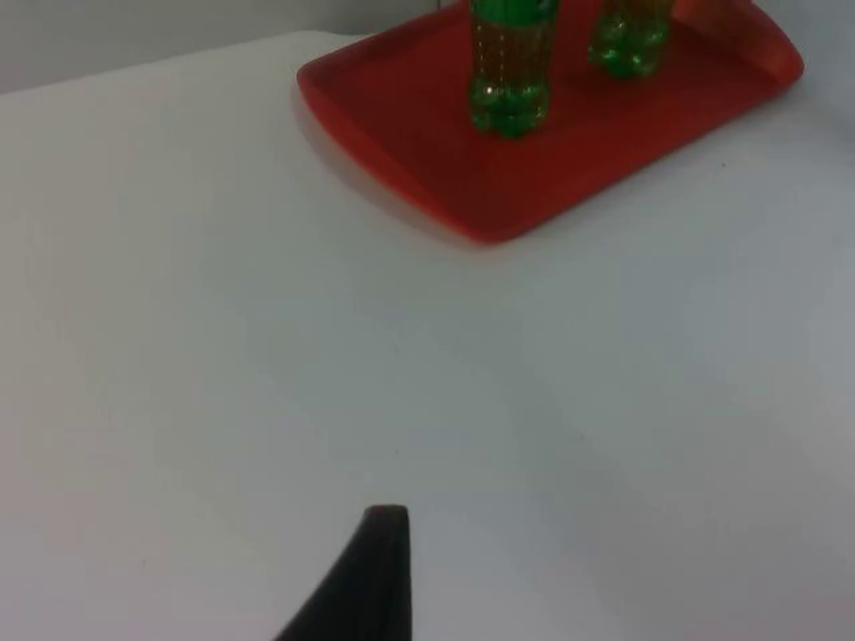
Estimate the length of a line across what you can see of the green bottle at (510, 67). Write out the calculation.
True span ≈ 5.5 cm
Endpoints: (473, 67), (548, 69)
Apparent span = √((548 - 473)² + (69 - 67)²) = 75 px
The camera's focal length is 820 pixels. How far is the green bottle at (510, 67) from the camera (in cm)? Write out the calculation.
Distance from the camera = focal length × true span / apparent span = 820 × 5.5 / 75 = 60.1 cm
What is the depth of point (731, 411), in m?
0.475
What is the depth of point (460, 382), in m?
0.489
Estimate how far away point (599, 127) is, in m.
0.642
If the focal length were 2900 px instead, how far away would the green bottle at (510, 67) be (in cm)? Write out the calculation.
Distance from the camera = focal length × true span / apparent span = 2900 × 5.5 / 75 = 212.7 cm
